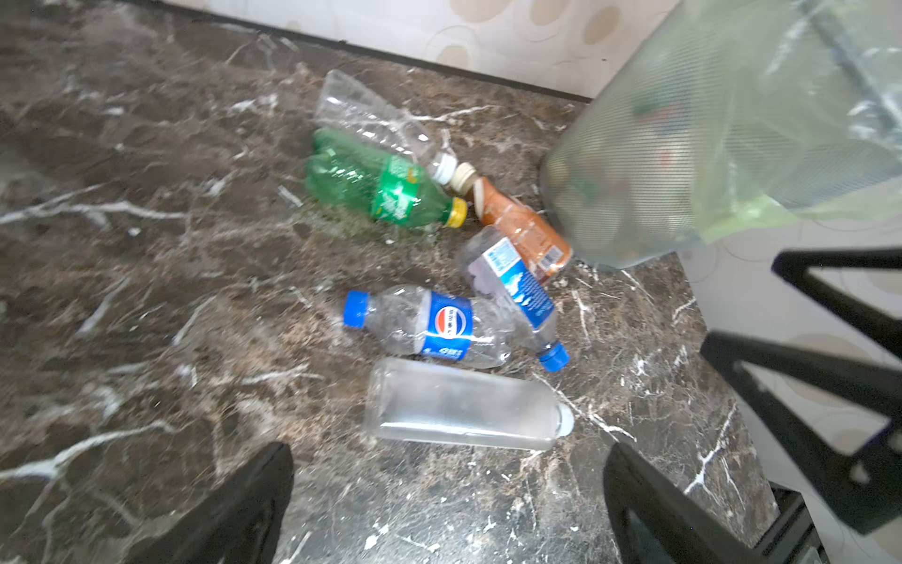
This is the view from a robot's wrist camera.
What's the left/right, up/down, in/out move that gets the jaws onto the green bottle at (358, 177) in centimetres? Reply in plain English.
Looks like 7.7 cm left, 3.9 cm up and 23.7 cm forward.
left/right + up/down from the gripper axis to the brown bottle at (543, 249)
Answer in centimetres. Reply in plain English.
In the tool frame, pointing the fingers straight at the brown bottle at (543, 249) calls for a shift of 11.2 cm right and 4.1 cm down.
